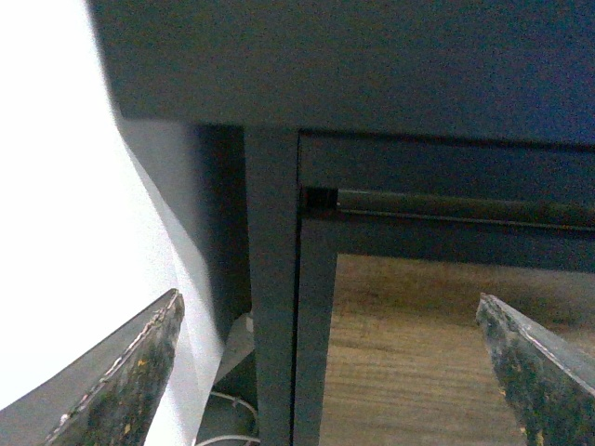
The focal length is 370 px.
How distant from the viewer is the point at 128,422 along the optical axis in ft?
0.248

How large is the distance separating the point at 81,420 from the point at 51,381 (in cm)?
1.0

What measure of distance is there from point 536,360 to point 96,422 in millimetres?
88

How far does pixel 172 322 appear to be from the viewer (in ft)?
0.304

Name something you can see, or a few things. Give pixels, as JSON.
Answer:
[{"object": "brown wood-grain panel", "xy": [418, 373]}, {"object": "black upright post", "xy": [274, 297]}]

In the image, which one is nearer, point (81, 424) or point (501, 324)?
point (81, 424)

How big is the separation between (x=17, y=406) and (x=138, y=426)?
2.6 centimetres

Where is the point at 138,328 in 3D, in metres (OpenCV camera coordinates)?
(-0.034, 0.022, 0.080)

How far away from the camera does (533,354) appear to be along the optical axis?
8.0 cm

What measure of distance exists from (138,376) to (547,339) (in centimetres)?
8.8

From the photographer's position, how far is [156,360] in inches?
3.35

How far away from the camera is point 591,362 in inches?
2.88

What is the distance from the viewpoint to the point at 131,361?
74 mm

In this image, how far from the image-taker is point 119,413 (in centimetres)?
7.2

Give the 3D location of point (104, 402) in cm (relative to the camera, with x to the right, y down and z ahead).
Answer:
(-3.5, 3.2, 6.7)

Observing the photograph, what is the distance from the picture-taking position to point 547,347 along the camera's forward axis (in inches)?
3.04
